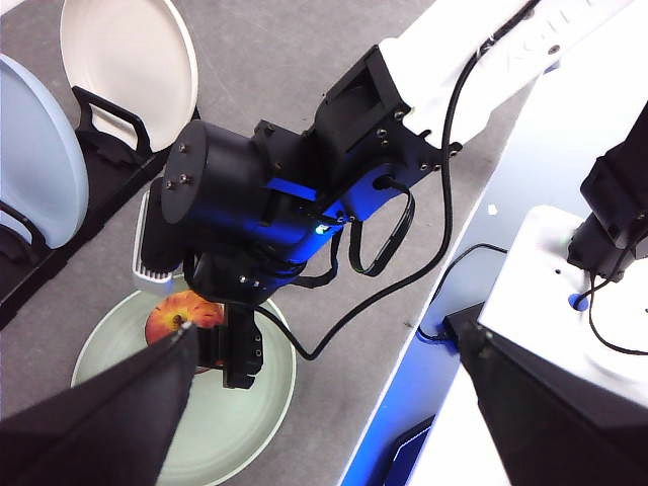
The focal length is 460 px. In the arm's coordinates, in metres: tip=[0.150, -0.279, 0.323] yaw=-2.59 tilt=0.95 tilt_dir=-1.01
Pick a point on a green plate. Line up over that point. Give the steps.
Green plate: pixel (243, 424)
Going straight down, the gripper lands at: (337, 482)
Error right in the image ≈ -0.083 m
Error up in the image ≈ 0.044 m
Image right, in the arm's axes = (cos(yaw), sin(yaw)) = (cos(-2.59), sin(-2.59)) = (-0.852, -0.524)
Image up, in the arm's axes = (-sin(yaw), cos(yaw)) = (0.524, -0.852)
Move = error right × image right + error up × image up = -0.083 × (-0.852, -0.524) + 0.044 × (0.524, -0.852) = (0.094, 0.006) m
New position = tip + move = (0.150, -0.279) + (0.094, 0.006) = (0.244, -0.273) m
Distance to move = √(0.094² + 0.006²) = 0.094 m
Lined up already (within 0.02 m)? 0.094 ≥ 0.02, so no
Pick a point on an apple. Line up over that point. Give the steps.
Apple: pixel (166, 315)
Going straight down, the gripper lands at: (337, 482)
Error right in the image ≈ -0.141 m
Error up in the image ≈ 0.114 m
Image right, in the arm's axes = (cos(yaw), sin(yaw)) = (cos(-2.59), sin(-2.59)) = (-0.852, -0.524)
Image up, in the arm's axes = (-sin(yaw), cos(yaw)) = (0.524, -0.852)
Move = error right × image right + error up × image up = -0.141 × (-0.852, -0.524) + 0.114 × (0.524, -0.852) = (0.180, -0.023) m
New position = tip + move = (0.150, -0.279) + (0.180, -0.023) = (0.330, -0.302) m
Distance to move = √(0.180² + (-0.023)²) = 0.181 m
Lined up already (within 0.02 m)? 0.181 ≥ 0.02, so no
